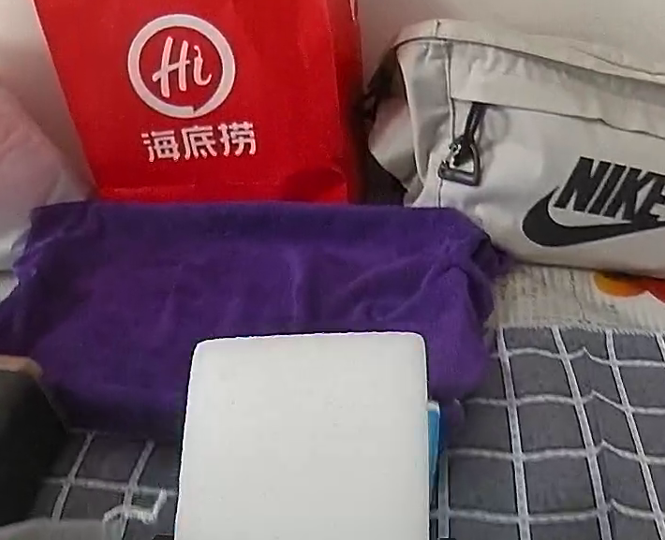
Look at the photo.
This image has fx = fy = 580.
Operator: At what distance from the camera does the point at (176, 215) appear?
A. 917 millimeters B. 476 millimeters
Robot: B. 476 millimeters
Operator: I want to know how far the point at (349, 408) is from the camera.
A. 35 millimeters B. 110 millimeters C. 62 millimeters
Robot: B. 110 millimeters
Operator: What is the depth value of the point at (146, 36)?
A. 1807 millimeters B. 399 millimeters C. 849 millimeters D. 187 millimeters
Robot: B. 399 millimeters
